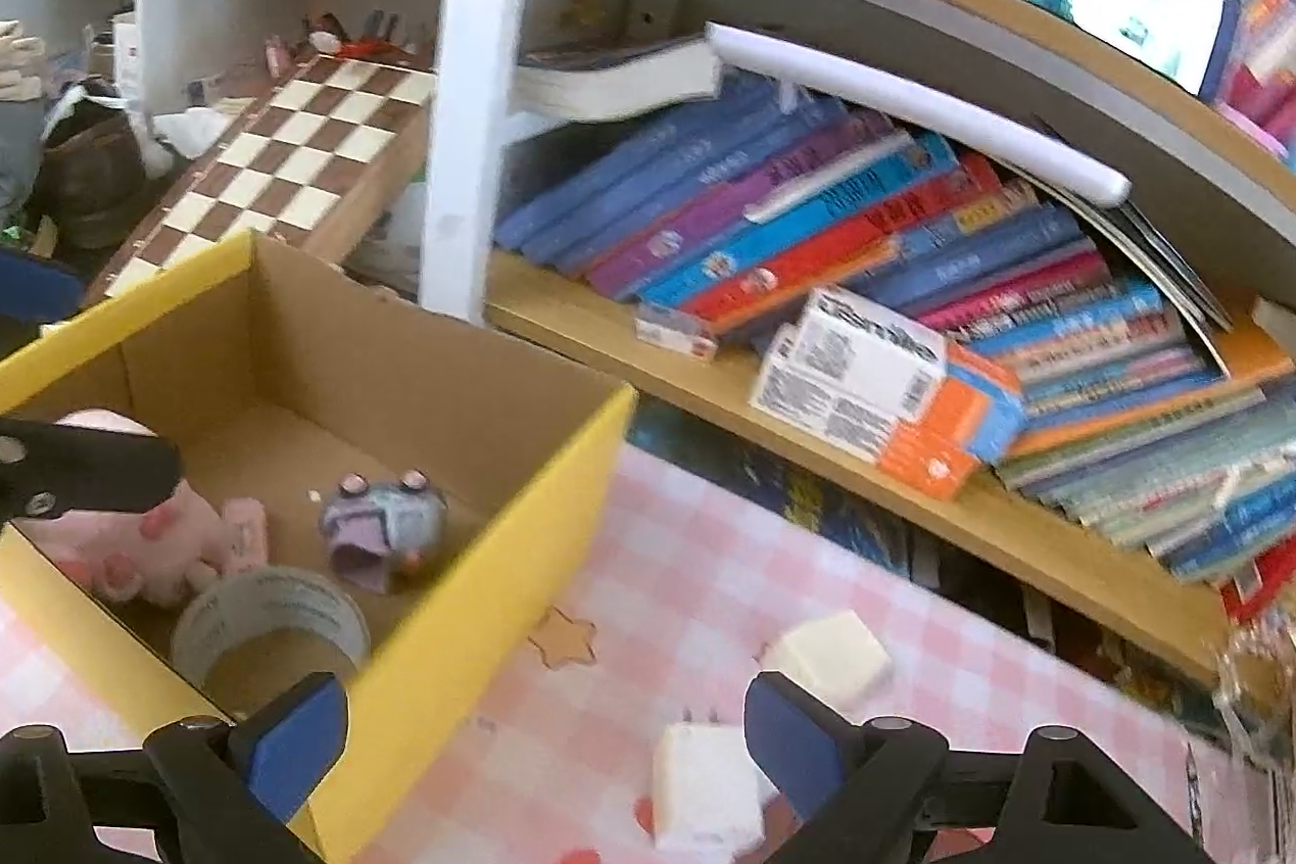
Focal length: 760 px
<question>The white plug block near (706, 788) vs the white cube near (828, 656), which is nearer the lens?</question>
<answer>the white plug block</answer>
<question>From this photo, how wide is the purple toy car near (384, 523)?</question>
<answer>about 2.4 inches</answer>
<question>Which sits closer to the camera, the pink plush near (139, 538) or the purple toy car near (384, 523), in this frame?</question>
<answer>the pink plush</answer>
